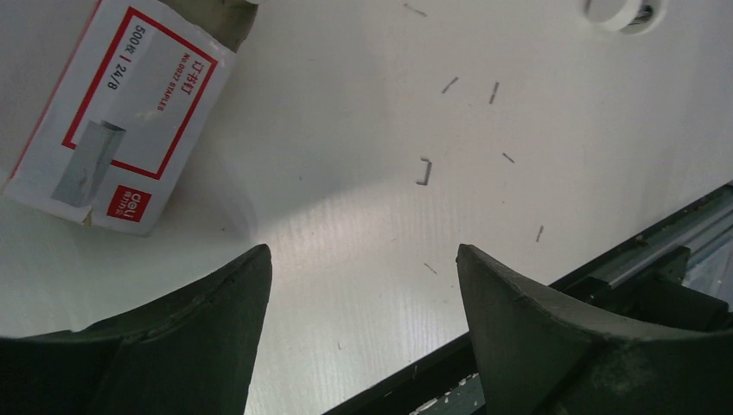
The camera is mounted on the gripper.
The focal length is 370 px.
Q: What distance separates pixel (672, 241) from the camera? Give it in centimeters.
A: Roughly 42.2cm
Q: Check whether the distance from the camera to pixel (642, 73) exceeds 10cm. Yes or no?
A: Yes
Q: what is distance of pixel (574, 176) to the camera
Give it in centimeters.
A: Roughly 27.5cm
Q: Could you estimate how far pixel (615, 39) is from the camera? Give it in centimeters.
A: Roughly 25.4cm
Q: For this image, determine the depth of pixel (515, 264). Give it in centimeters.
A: Roughly 26.6cm
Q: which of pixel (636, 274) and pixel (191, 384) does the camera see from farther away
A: Pixel (636, 274)
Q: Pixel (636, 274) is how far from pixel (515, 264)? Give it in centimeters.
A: Roughly 21.2cm
